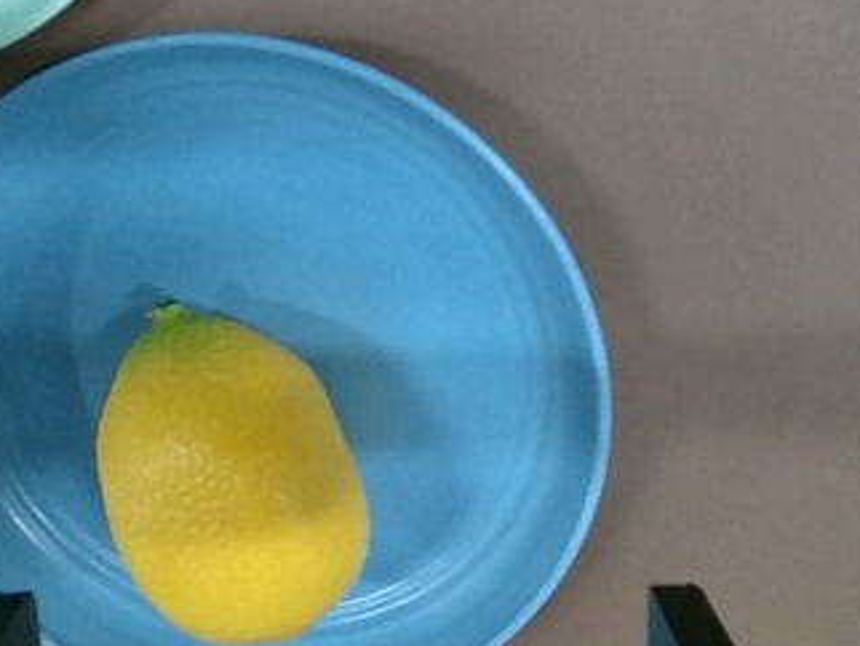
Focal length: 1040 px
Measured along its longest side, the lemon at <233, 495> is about 8.8 cm.
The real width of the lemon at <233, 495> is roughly 5.8 cm.
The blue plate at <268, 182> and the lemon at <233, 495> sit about 8.0 cm from each other.
